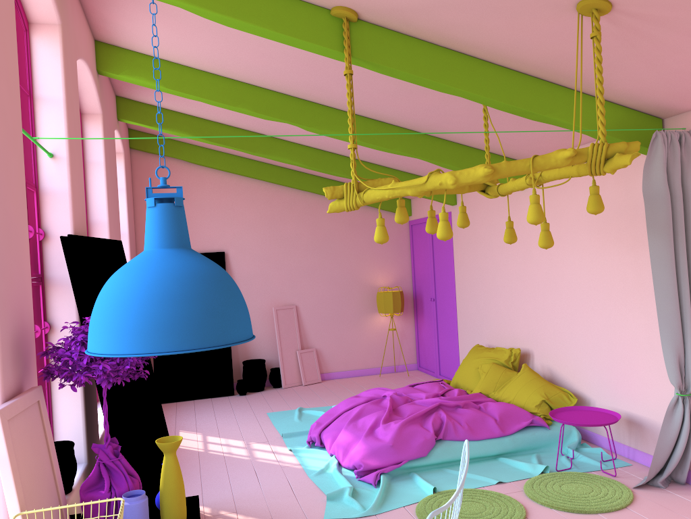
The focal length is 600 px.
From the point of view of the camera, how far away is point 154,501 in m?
4.17

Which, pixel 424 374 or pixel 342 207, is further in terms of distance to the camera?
pixel 424 374

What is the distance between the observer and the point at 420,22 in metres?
4.04

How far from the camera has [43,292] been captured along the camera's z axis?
152 inches

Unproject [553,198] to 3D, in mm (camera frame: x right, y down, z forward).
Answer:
(2199, -718, 6320)

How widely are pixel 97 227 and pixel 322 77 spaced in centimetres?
264

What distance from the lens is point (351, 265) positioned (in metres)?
10.1

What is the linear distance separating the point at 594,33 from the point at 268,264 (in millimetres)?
6923

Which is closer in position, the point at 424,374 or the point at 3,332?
the point at 3,332

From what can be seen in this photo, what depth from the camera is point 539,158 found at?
345 centimetres

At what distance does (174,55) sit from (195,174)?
3927mm

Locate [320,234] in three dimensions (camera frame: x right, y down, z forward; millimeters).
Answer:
(-408, -534, 9915)

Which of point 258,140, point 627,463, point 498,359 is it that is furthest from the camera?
point 258,140

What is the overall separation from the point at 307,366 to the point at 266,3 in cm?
658

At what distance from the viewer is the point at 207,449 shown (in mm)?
6439

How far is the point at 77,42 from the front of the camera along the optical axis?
4551mm

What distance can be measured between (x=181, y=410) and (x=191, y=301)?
23.3 feet

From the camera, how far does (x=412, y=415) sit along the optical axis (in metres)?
5.62

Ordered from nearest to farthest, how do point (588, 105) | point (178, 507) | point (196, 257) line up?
point (196, 257) < point (178, 507) < point (588, 105)

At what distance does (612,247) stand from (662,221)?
3.22 feet

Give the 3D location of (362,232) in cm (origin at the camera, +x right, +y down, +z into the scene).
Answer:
(29, -57, 1010)

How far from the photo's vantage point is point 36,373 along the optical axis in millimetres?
2722

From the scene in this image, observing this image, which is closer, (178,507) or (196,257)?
(196,257)
